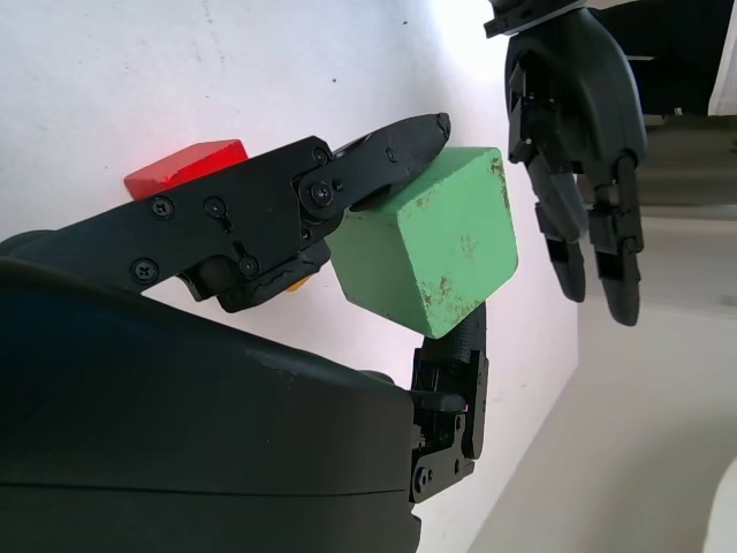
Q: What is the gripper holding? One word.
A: Block
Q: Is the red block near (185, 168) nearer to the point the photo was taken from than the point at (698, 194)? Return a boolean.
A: true
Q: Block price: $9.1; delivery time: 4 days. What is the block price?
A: $9.1
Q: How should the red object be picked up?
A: Grip opposite sides gently
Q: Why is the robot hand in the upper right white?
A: That robot hand is actually black, not white.
